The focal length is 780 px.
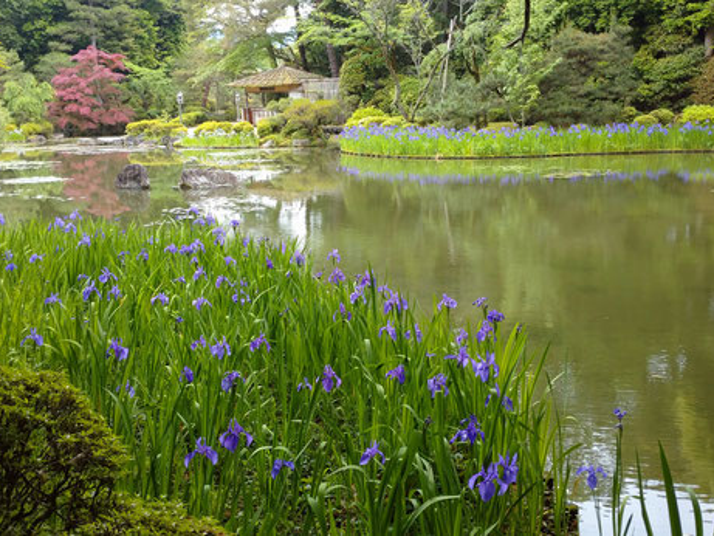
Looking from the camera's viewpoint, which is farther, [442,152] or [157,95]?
[157,95]

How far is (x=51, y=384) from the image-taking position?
1.43 metres

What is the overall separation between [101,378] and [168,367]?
7.2 inches

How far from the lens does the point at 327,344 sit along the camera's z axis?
2.39m

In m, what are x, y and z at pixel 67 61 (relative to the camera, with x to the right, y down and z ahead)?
(-11.31, -8.07, 30.06)

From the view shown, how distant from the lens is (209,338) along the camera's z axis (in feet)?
7.69

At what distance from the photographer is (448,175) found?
11.2m

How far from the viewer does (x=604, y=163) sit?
12.3 metres

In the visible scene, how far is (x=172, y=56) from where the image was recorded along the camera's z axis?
35.8 m

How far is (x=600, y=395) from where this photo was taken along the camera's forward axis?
9.29ft

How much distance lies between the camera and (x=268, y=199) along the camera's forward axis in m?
9.13

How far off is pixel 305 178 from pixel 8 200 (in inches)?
164

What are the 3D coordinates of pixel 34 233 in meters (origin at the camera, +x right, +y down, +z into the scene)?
(-1.80, -0.20, 4.31)

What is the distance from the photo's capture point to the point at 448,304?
2422 millimetres

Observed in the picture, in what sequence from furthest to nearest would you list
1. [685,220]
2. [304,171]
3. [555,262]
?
1. [304,171]
2. [685,220]
3. [555,262]

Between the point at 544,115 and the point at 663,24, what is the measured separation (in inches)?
161

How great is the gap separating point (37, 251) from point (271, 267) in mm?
1351

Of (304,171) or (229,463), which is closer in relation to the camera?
(229,463)

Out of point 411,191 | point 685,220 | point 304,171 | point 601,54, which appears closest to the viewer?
point 685,220

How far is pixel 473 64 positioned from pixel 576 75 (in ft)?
7.74

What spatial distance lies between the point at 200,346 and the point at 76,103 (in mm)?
29413

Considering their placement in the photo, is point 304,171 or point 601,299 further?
point 304,171

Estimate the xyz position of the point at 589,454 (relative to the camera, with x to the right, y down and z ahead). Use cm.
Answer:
(70, 56, 236)
